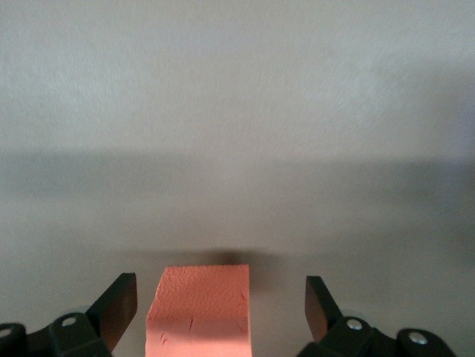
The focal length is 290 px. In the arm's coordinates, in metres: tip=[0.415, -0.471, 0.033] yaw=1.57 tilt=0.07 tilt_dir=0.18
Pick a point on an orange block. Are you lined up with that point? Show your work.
Orange block: pixel (198, 312)
Spot straight below the gripper: (221, 290)
Error right in the image ~ -0.012 m
Error up in the image ~ -0.003 m
Image right, in the arm's axes = (cos(yaw), sin(yaw)) = (cos(1.57), sin(1.57)) = (0.001, 1.000)
Image up, in the arm's axes = (-sin(yaw), cos(yaw)) = (-1.000, 0.001)
Move = error right * image right + error up * image up = -0.012 * (0.001, 1.000) + (-0.003) * (-1.000, 0.001) = (0.003, -0.012) m
New position = tip + move = (0.415, -0.471) + (0.003, -0.012) = (0.418, -0.483) m
Length of the move = sqrt(0.003**2 + (-0.012)**2) = 0.012 m
Lined up (within 0.02 m)? 0.012 < 0.02, so yes
